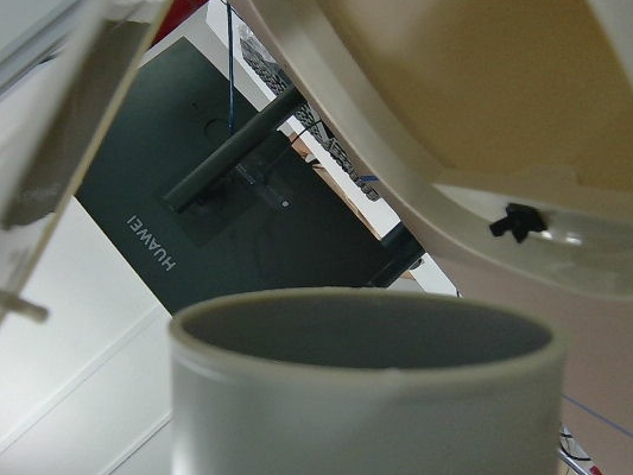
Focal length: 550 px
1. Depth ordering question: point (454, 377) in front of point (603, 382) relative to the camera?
Yep.
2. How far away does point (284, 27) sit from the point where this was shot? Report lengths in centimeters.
Approx. 17.6 cm.
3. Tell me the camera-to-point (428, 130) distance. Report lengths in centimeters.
Approx. 18.9 cm.
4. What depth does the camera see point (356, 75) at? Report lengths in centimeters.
Approx. 18.5 cm.
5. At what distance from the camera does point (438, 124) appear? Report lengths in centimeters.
Approx. 18.8 cm.
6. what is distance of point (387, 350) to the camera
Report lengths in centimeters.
Approx. 15.8 cm.
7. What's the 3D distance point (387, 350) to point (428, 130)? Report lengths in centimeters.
Approx. 7.8 cm.
